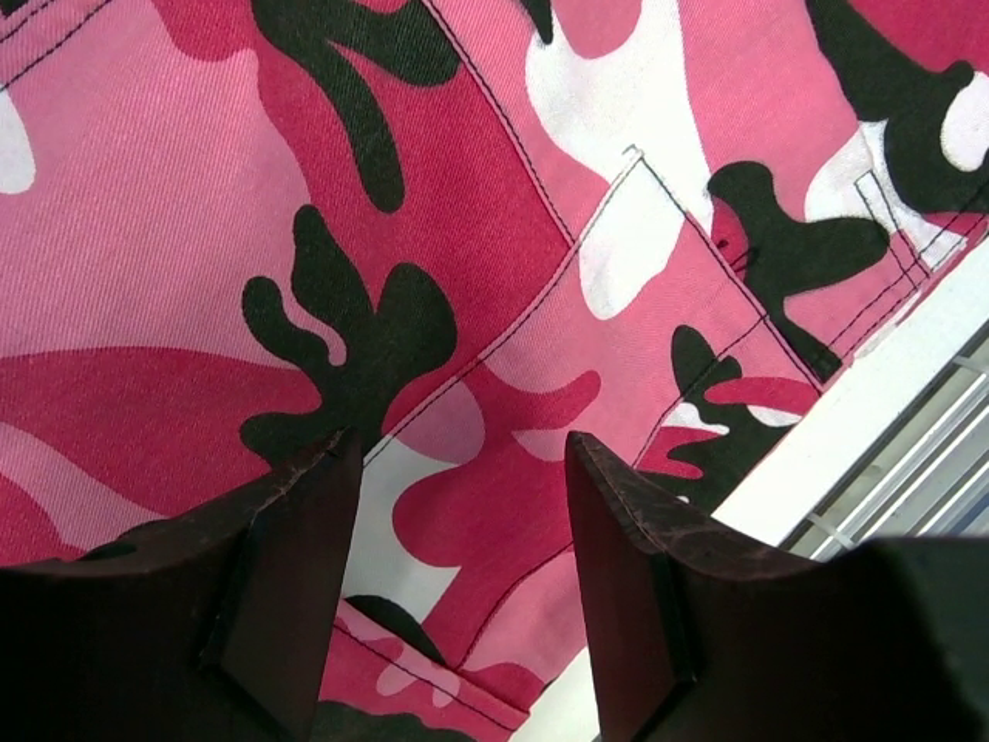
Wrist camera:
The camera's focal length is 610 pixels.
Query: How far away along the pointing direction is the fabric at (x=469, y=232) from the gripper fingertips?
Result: That'd be 0.043 metres.
